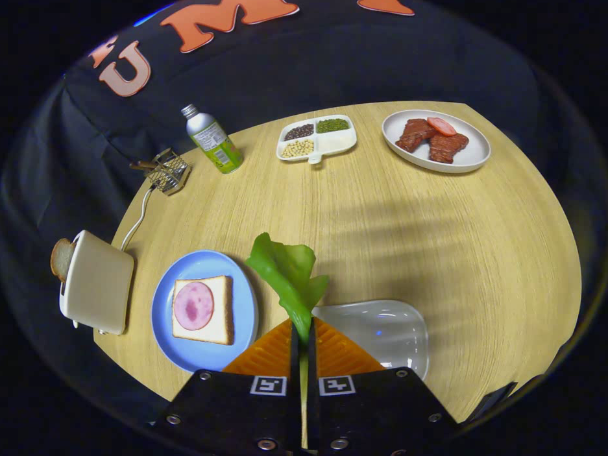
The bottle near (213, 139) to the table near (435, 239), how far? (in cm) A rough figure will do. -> Approx. 42 cm
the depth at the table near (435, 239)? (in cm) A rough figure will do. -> Approx. 22 cm
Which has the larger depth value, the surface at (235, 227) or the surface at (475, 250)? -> The surface at (235, 227)
